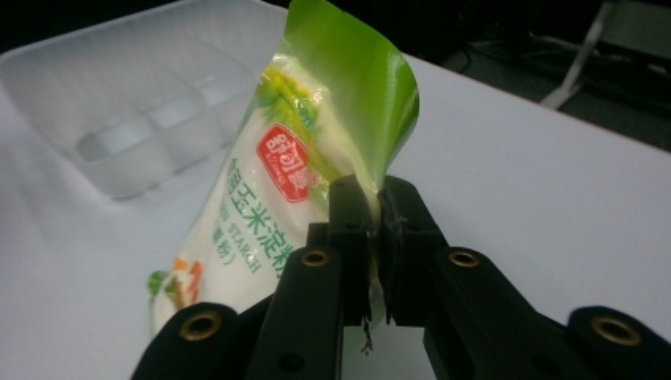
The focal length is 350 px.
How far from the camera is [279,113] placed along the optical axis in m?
0.155

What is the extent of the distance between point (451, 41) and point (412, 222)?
6.427ft

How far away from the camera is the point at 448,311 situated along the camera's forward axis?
6.4cm

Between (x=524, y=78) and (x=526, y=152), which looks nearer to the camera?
(x=526, y=152)

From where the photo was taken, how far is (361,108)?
0.370ft

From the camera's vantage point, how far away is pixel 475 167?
0.313 metres

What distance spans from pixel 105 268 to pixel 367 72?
0.247 metres

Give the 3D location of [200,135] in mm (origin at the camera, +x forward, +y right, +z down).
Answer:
(305, -120, -48)

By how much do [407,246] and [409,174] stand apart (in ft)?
0.785

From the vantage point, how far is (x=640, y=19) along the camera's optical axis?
4.022 ft

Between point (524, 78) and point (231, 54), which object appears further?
point (524, 78)

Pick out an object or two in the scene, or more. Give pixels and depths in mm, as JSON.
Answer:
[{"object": "starch bag", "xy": [277, 197], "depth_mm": 132}]

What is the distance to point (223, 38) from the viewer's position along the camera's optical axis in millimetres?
403

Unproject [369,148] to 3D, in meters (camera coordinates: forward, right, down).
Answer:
(0.107, 0.011, -0.013)

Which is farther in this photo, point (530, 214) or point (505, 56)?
point (505, 56)

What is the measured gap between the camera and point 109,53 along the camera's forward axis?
34.4 cm

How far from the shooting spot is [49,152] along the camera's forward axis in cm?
34.3

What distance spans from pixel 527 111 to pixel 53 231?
45.9 cm
